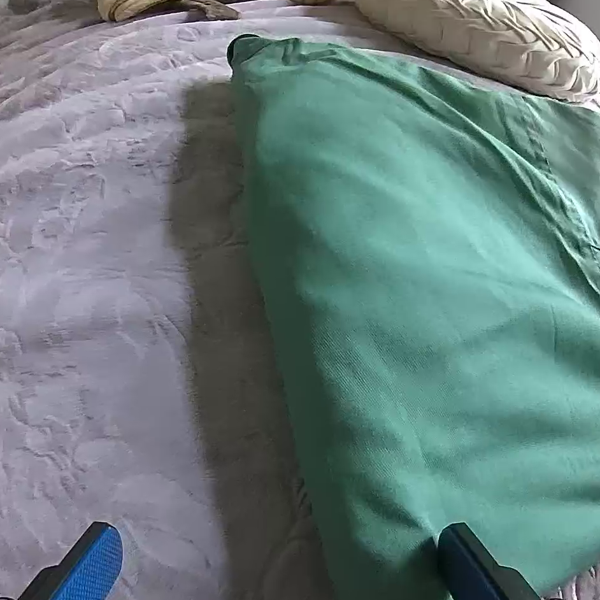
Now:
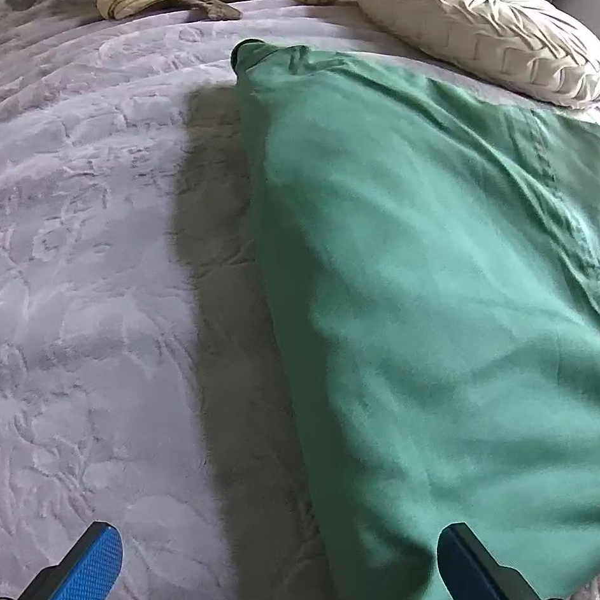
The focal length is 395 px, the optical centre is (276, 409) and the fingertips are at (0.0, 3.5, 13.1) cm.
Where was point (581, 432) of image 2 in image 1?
[581, 408]
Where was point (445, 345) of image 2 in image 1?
[437, 315]
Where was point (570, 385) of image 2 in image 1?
[568, 361]
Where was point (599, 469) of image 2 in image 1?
out of view
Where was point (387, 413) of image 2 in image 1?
[378, 380]
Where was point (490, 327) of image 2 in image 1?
[483, 299]
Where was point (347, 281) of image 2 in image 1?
[336, 251]
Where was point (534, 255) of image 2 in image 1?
[528, 233]
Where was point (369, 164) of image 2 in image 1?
[359, 145]
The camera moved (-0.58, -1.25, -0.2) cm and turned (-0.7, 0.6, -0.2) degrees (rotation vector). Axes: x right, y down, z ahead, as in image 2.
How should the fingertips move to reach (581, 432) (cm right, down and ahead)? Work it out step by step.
In image 1: (581, 408)
Lens distortion: too large to triangulate
Estimated depth ≈ 15.0 cm
Right of the camera ≈ 14.9 cm
Down from the camera ≈ 1.1 cm
Offset = (right, down, depth) − fingertips = (14.9, 1.1, 15.0) − (0.0, 3.5, 13.1) = (14.9, -2.4, 1.9) cm
Between the fingers? no
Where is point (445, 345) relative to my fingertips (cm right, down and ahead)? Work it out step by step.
In image 1: (437, 315)
Lens distortion: too large to triangulate
Estimated depth ≈ 14.7 cm
Right of the camera ≈ 6.8 cm
Down from the camera ≈ -2.6 cm
Offset = (right, down, depth) − fingertips = (6.8, -2.6, 14.7) − (0.0, 3.5, 13.1) = (6.8, -6.1, 1.6) cm
Between the fingers? no
